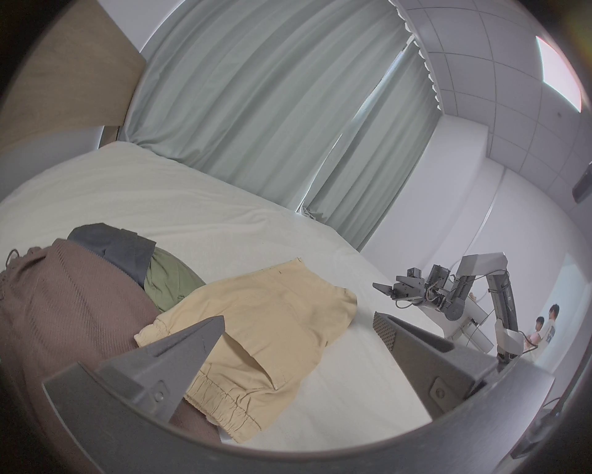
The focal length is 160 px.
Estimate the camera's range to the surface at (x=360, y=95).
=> 1.032 meters.
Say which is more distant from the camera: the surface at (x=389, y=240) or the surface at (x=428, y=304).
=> The surface at (x=389, y=240).
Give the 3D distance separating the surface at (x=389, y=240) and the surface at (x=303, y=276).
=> 2.060 meters.
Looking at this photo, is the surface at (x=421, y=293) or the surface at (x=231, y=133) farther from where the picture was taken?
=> The surface at (x=231, y=133).
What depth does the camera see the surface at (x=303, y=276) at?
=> 0.469 meters.
